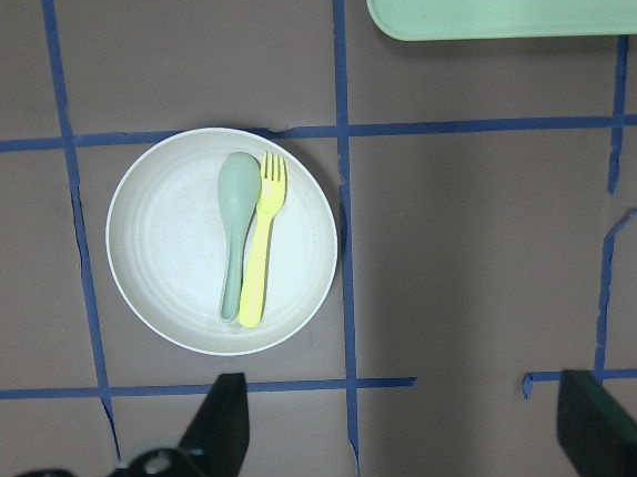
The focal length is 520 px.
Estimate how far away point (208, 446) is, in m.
0.110
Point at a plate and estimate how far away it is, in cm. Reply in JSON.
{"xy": [167, 249], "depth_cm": 47.4}
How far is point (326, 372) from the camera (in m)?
0.501
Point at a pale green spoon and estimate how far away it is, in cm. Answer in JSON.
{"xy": [240, 180], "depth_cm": 44.3}
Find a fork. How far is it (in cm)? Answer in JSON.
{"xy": [272, 196], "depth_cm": 44.5}
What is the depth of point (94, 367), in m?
0.498
